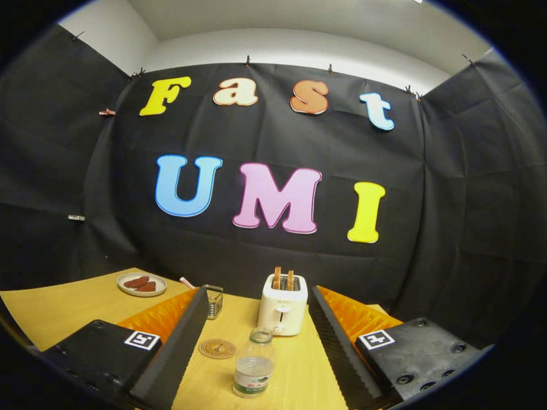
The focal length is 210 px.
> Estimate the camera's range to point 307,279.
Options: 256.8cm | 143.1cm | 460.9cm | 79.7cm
79.7cm
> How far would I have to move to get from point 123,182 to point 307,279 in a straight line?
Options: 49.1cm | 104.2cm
104.2cm
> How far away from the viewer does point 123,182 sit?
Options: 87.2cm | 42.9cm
87.2cm
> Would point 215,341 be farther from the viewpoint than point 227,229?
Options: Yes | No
No
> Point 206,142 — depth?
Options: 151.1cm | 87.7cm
87.7cm
